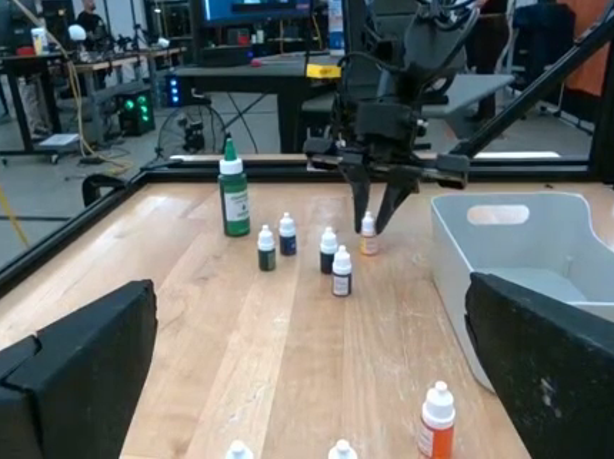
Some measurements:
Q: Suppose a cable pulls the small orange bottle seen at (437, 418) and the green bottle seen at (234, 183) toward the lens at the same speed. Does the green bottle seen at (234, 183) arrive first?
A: no
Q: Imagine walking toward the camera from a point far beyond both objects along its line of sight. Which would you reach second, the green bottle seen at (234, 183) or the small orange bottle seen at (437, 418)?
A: the small orange bottle
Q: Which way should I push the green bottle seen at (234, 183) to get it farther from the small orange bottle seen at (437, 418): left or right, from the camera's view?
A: left
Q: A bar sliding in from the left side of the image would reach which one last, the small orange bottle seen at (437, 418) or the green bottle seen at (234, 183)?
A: the small orange bottle
